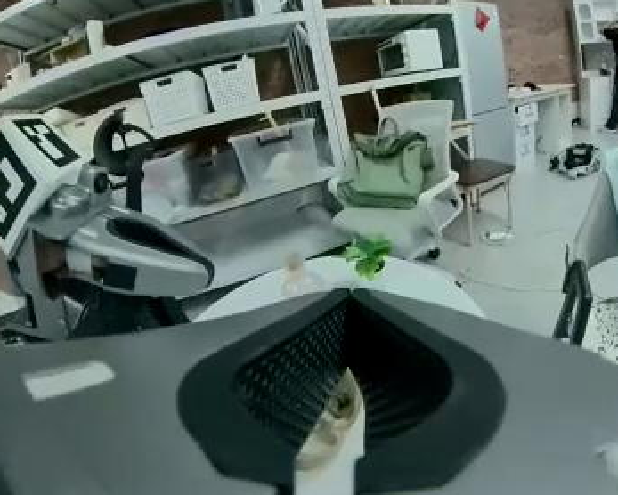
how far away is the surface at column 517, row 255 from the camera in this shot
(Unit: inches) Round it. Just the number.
48
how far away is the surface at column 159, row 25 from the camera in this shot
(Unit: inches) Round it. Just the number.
52
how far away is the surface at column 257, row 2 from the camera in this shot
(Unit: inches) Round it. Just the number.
39
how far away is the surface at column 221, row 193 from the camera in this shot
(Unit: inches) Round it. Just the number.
52
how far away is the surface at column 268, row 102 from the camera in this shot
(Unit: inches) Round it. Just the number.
46
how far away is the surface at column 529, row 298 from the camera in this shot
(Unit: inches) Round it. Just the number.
39
